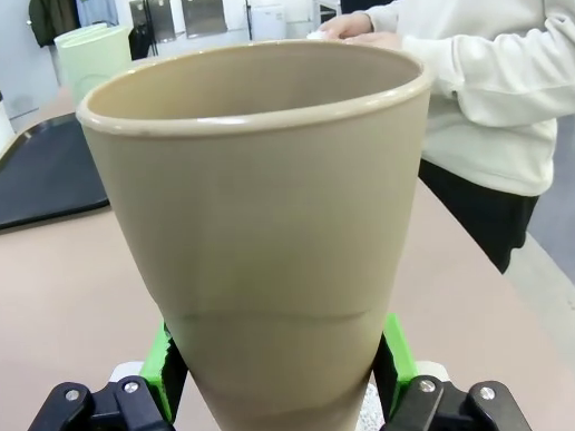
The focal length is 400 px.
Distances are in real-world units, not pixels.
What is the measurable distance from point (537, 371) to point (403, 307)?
0.343 ft

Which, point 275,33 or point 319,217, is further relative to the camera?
point 275,33

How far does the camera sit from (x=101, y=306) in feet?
0.937

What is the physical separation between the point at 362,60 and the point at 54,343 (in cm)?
28.1

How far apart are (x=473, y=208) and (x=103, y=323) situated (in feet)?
1.662

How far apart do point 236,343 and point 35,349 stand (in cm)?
24.8

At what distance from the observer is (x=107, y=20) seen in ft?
11.218

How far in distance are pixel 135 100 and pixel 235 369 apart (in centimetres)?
7.6

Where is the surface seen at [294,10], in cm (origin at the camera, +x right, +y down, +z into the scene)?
(8.9, -219.9, 396.7)

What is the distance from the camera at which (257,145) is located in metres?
0.063

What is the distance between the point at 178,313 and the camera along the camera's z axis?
3.56 inches

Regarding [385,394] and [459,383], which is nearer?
[385,394]

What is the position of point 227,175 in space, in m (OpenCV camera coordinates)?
(-0.010, -0.006, 0.065)

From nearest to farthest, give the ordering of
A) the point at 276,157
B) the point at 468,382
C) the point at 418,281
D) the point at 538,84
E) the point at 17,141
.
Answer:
the point at 276,157 → the point at 468,382 → the point at 418,281 → the point at 538,84 → the point at 17,141

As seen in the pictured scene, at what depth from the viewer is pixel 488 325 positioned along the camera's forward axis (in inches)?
9.72

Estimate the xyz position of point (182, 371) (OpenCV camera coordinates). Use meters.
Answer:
(-0.034, 0.051, 0.124)

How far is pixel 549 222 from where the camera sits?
1.673m

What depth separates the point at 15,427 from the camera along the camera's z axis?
0.196 metres

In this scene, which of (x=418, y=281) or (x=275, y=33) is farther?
(x=275, y=33)

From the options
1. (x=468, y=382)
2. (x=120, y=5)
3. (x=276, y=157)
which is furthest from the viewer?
(x=120, y=5)

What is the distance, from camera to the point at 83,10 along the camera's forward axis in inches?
125.98

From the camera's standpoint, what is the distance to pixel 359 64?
10.7 centimetres

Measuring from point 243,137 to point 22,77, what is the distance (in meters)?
4.616
